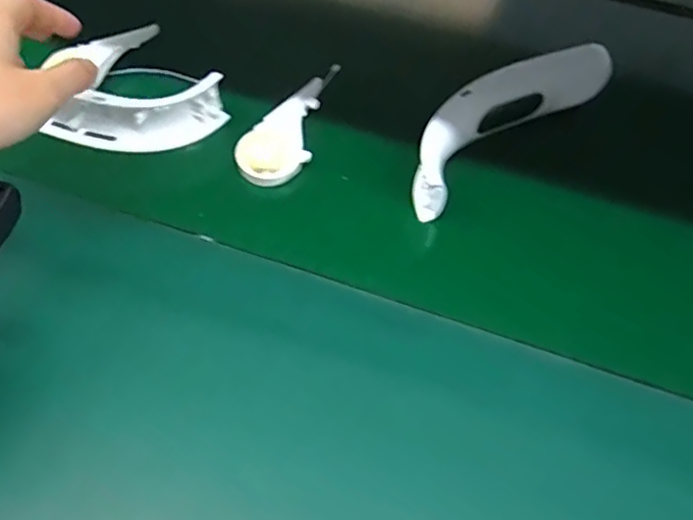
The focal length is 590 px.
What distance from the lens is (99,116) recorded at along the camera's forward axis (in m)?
0.436

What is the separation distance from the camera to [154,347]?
389mm

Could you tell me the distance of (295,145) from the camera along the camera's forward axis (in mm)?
437

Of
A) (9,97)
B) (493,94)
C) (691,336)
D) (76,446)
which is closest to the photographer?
(9,97)

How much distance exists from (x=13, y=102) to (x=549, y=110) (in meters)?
0.365

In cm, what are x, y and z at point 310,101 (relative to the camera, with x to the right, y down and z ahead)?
(-2.7, -11.9, 44.3)

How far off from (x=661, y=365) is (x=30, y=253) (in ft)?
1.587

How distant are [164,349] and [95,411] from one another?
0.057 meters

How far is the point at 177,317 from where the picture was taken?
392mm

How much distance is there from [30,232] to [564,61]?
1.262 feet

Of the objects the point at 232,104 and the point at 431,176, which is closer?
the point at 431,176

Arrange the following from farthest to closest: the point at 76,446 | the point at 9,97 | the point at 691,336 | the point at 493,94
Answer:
the point at 691,336
the point at 493,94
the point at 76,446
the point at 9,97

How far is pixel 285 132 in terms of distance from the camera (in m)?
0.437

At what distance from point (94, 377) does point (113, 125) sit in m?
0.187

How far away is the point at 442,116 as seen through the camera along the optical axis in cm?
41.4

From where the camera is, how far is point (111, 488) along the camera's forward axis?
37.4 centimetres

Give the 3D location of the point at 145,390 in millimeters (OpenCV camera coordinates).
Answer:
(-131, 84, 385)

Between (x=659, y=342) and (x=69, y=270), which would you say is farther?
(x=659, y=342)

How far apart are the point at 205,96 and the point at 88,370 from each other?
0.206 meters

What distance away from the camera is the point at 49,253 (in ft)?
1.242

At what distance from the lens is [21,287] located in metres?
0.373

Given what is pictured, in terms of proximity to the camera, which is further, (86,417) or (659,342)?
(659,342)

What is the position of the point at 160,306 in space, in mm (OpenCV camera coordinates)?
(-123, 31, 391)
